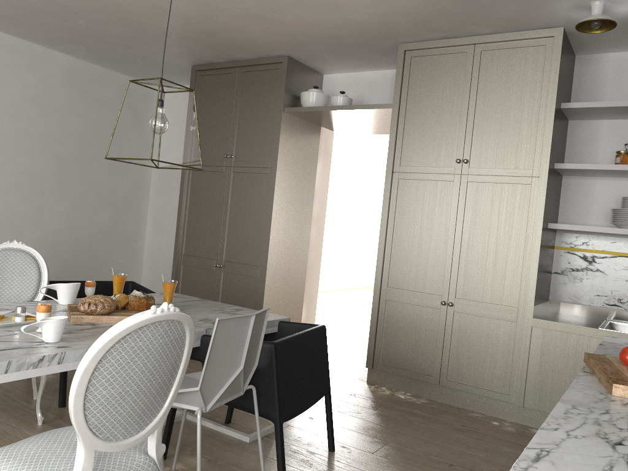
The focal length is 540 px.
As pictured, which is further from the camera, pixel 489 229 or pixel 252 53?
pixel 252 53

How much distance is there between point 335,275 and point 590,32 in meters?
6.77

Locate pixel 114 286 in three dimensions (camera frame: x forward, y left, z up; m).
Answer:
(2.53, 0.93, -0.24)

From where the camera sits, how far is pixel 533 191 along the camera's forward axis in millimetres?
3266

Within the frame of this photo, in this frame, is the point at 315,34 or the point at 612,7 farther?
the point at 315,34

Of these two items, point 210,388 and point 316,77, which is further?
point 316,77

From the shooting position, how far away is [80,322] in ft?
7.15

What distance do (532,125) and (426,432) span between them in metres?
1.91

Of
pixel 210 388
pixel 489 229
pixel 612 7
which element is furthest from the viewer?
pixel 489 229

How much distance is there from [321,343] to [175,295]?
1020 mm

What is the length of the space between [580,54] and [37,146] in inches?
172

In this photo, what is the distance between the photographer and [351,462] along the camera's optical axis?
8.19 feet

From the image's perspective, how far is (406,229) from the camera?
3.71 m

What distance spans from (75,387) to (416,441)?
2033 mm

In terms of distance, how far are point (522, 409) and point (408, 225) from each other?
134 cm

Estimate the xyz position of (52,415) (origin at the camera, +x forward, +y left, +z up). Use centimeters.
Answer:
(269, 129, -89)

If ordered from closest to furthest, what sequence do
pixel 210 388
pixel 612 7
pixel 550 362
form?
pixel 210 388 < pixel 612 7 < pixel 550 362

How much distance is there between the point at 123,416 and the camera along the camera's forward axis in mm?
1394

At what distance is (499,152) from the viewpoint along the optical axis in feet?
11.1

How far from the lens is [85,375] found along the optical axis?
127 cm

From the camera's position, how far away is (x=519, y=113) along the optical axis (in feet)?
11.0

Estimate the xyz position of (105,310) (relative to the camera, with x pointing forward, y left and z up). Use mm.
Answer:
(2214, 850, -303)

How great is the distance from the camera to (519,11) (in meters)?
3.05
